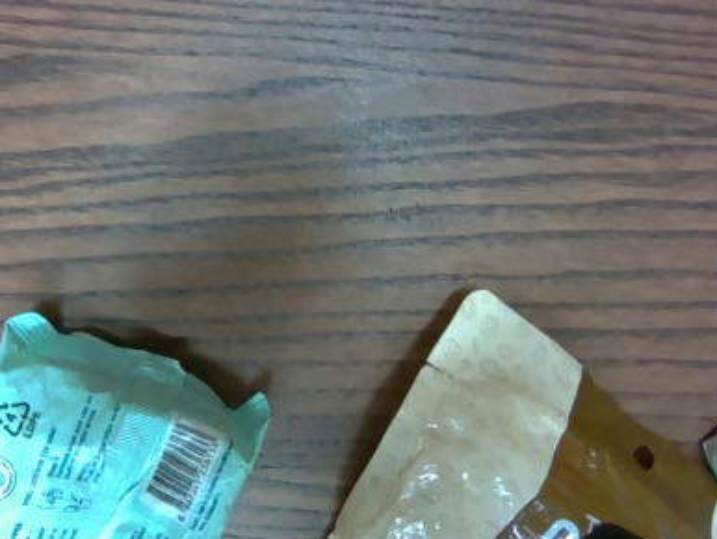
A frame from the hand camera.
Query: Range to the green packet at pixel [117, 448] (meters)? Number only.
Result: 0.166
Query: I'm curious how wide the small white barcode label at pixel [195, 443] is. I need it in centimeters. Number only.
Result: 1.4
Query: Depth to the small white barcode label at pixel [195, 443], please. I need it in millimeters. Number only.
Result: 168
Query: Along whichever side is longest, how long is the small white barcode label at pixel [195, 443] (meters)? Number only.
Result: 0.028
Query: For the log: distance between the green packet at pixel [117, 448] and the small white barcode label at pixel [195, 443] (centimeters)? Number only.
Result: 2.1
